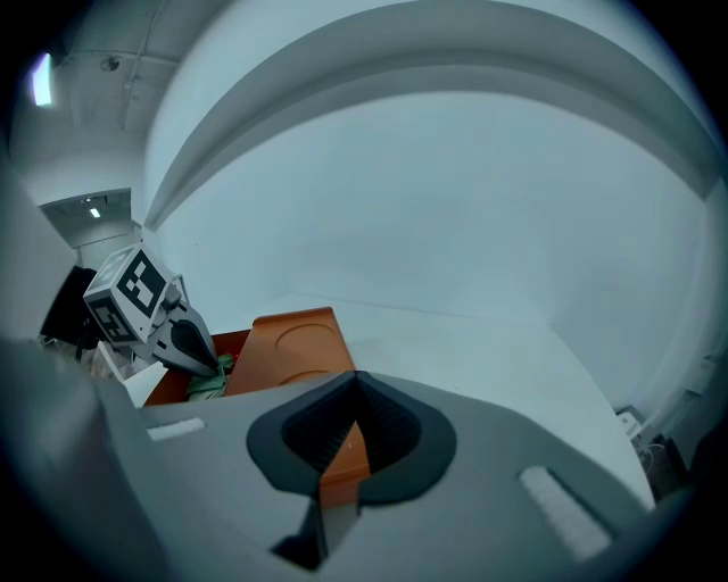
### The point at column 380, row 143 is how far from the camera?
35.2 cm

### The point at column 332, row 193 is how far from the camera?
43.8 cm

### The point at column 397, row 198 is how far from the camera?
38.1 cm

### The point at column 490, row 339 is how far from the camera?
29.7 cm

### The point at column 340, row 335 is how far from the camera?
22.3 cm

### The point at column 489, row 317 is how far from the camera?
37.2 cm

